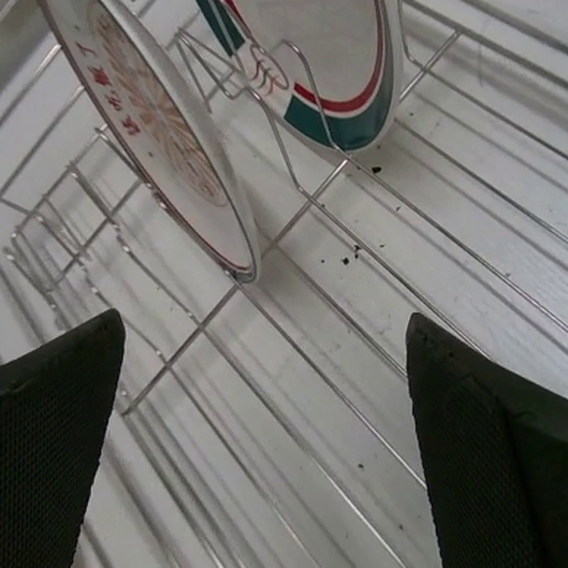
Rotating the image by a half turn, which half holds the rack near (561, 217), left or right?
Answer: left
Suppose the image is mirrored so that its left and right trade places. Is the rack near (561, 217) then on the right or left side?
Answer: left
